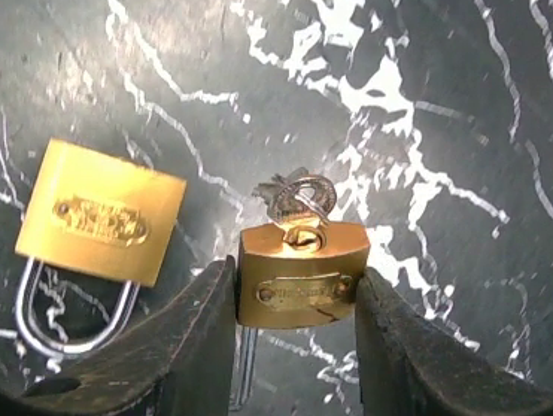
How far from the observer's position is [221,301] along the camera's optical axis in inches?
4.77

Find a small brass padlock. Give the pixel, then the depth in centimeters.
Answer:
[303,263], 12.8 centimeters

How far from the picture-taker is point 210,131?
0.222 metres

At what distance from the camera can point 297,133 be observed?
23.2cm

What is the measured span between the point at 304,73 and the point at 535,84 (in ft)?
0.372

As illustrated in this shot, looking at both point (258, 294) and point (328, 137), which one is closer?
point (258, 294)

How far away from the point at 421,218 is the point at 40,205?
0.152 m

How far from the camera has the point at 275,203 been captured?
13.5 centimetres

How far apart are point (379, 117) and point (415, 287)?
0.076 metres

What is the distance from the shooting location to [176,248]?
0.731ft

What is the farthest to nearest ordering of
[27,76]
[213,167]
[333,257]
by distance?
[213,167]
[27,76]
[333,257]

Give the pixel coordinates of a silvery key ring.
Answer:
[295, 193]

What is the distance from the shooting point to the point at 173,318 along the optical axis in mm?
103

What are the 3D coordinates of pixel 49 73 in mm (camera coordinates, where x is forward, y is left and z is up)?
(203, 78, 46)

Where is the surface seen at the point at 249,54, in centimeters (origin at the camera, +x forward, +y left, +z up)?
(22.3, 1.0, 5.9)

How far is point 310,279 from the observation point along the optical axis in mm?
131

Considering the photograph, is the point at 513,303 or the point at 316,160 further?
the point at 513,303

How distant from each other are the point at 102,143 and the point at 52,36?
40mm

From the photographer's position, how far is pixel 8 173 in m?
0.203
